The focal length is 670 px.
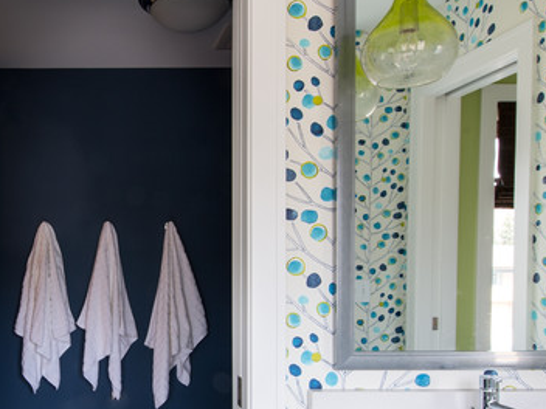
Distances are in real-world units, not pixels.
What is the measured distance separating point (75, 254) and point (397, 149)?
233 centimetres

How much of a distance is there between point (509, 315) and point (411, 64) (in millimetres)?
666

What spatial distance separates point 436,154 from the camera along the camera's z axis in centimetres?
183

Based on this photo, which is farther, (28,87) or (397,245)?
(28,87)

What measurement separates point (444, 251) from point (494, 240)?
119mm

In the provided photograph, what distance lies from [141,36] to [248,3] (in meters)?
2.19

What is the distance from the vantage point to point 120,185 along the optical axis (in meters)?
3.73

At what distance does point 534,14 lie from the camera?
1913mm

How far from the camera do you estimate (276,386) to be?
1.63 meters

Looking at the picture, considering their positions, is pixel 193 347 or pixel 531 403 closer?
pixel 531 403

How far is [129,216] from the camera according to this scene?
3.73m

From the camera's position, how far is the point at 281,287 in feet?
5.46

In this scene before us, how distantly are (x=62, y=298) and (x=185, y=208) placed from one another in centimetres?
86

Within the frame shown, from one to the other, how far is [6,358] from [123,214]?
41.9 inches

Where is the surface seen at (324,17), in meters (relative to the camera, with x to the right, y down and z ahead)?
(0.10, -0.44, 1.79)

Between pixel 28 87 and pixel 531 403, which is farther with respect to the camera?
pixel 28 87

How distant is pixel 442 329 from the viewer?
1.76 metres

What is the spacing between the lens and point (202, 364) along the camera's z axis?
3.77 metres

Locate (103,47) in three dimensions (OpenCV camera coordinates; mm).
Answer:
(-956, -863, 3736)

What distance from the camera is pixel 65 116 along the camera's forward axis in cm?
369

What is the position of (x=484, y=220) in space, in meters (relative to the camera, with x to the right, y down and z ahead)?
(0.49, 0.06, 1.83)
